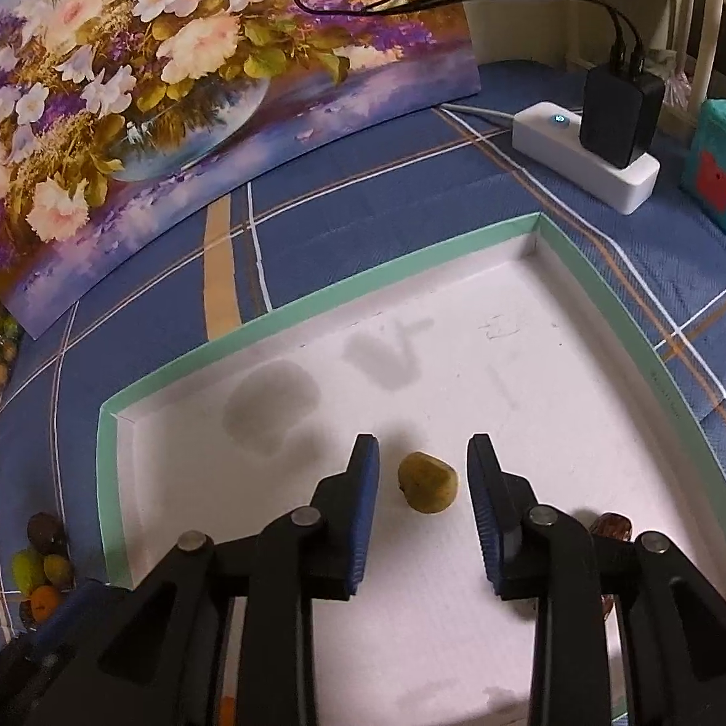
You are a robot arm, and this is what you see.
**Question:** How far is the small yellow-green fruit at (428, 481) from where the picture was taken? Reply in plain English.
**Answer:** The small yellow-green fruit at (428, 481) lies at roughly 14.0 cm from the camera.

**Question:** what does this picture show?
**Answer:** a black two-fingered gripper is open around a small brownish-yellow lump in a white box with a green rim.

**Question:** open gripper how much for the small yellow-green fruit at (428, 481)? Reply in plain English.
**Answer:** The breadth of the small yellow-green fruit at (428, 481) is about 2.6 cm.

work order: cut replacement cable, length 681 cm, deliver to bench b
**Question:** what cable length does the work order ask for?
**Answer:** 681 cm

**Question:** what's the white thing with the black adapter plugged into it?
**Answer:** a power strip

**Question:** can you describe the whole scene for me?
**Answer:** a shallow white box with a green rim sits on a blue plaid cloth, and a black gripper reaches into it around a small brownish-yellow lump. a colorful flower painting is at the top left, and a white power strip with a black adapter is at the top right. some small fruit-like items sit on the cloth at the left.

